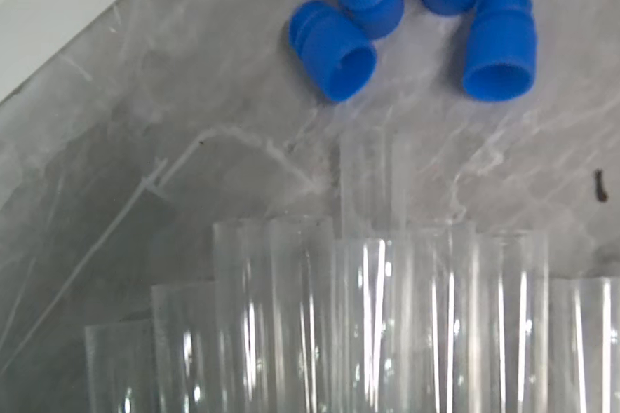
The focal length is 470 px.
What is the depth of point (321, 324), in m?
0.12
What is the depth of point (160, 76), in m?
0.13
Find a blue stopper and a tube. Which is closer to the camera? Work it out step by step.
Blue stopper: pixel (337, 52), depth ≈ 10.5 cm
Tube: pixel (121, 371), depth ≈ 13.3 cm
Comparison: 10.5 < 13.3
Closer to the camera: blue stopper
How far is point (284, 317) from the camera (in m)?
0.12
